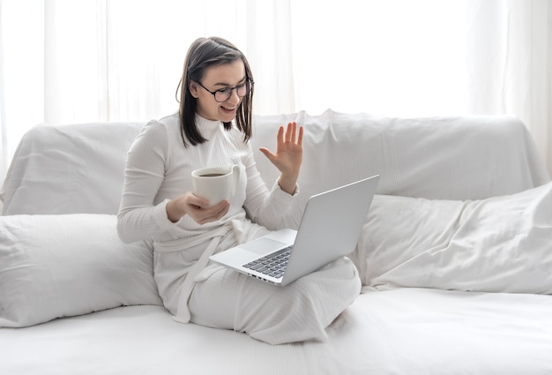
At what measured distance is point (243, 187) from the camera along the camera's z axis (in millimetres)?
1618

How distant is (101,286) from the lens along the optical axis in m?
1.45

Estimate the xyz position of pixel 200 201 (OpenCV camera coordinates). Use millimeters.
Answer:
(-169, 32, 1179)

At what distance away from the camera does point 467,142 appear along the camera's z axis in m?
1.84

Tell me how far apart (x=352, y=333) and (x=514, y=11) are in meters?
1.61

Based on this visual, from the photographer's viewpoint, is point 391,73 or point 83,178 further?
point 391,73

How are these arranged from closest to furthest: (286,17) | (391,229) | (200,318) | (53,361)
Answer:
(53,361) < (200,318) < (391,229) < (286,17)

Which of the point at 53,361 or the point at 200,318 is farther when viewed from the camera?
the point at 200,318

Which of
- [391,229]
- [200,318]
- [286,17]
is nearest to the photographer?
[200,318]

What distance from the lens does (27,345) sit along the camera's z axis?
1.24 m

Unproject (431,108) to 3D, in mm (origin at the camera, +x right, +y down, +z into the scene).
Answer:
(671, -342, 2268)

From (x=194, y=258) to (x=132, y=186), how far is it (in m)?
0.27

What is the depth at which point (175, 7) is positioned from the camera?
86.6 inches

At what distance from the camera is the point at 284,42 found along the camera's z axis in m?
2.18

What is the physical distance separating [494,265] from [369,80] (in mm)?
1026

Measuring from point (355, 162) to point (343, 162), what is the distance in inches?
1.7

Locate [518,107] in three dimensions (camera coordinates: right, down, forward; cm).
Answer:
(102, -34, 222)

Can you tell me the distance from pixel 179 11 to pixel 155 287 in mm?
1221

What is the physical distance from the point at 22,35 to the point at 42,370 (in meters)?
1.63

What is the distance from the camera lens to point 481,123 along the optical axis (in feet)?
6.15

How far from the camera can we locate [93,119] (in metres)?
2.28

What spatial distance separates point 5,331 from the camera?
1.32 meters

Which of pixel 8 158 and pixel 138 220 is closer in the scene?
pixel 138 220
